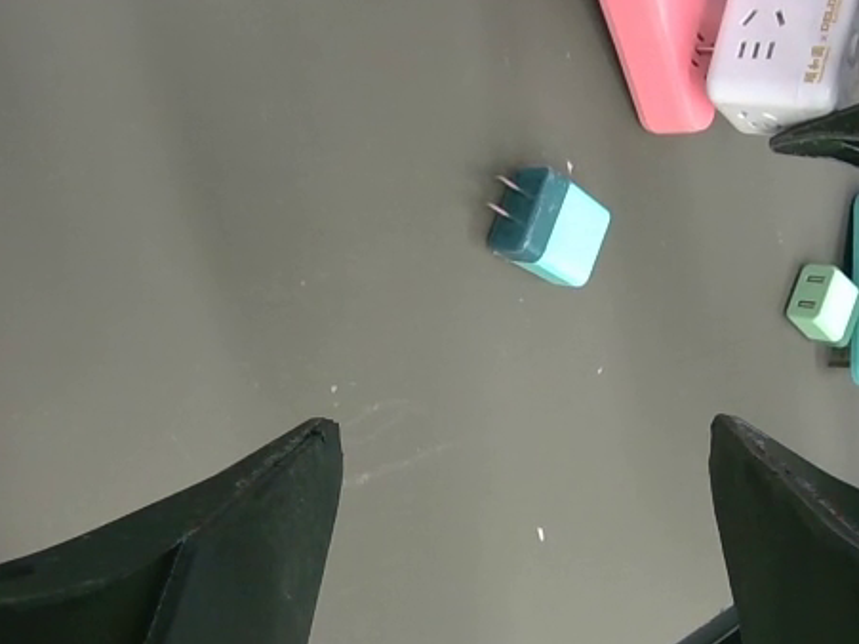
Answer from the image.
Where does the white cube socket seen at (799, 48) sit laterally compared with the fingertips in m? right 0.114 metres
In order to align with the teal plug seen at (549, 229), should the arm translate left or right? right
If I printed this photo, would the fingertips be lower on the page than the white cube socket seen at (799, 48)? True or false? true
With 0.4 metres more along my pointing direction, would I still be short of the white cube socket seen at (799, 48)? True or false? false
